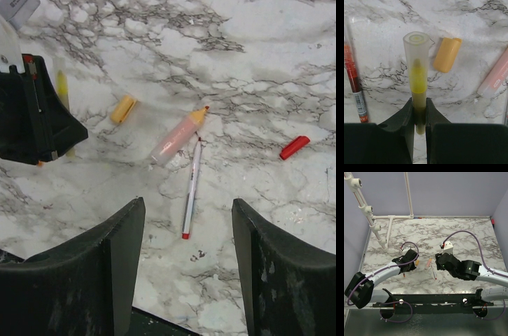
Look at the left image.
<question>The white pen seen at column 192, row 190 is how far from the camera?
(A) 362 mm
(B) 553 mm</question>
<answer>(A) 362 mm</answer>
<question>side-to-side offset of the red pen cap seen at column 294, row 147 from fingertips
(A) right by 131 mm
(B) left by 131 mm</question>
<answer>(A) right by 131 mm</answer>
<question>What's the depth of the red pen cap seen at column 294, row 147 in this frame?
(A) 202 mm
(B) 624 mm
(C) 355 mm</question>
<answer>(C) 355 mm</answer>
